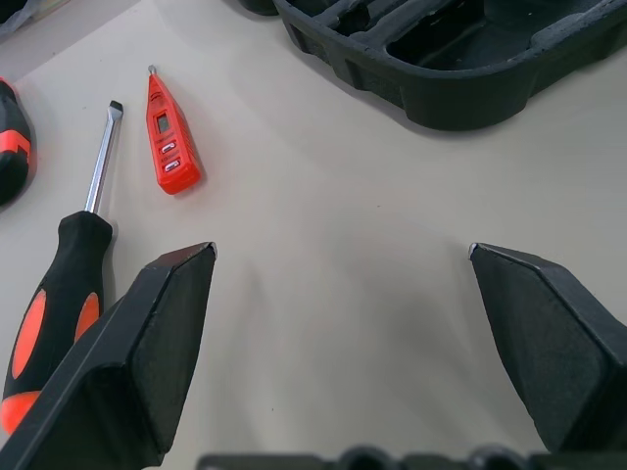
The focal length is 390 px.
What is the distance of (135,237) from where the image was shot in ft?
0.517

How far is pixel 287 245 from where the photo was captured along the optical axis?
13.1 centimetres

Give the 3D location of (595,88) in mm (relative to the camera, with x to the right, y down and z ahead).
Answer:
(93, -49, 125)

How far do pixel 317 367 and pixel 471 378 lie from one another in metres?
0.040

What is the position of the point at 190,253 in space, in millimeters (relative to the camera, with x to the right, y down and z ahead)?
(-28, 4, 89)

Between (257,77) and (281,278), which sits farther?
(257,77)

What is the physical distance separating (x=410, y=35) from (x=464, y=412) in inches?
5.05

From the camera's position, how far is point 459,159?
0.127 meters

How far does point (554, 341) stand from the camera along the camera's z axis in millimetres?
67

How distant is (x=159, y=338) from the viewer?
0.216 ft

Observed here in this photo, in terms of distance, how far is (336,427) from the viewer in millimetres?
98

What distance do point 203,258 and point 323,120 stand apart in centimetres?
8.7

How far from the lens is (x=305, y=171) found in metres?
0.146

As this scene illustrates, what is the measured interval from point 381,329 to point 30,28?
0.401 meters

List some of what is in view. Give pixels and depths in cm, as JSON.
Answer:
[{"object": "screwdriver", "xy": [59, 294], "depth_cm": 13.3}]

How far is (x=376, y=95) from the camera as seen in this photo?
0.155 metres

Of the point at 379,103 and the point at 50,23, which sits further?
the point at 50,23

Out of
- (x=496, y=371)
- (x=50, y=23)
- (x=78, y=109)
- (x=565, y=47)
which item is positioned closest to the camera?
(x=496, y=371)
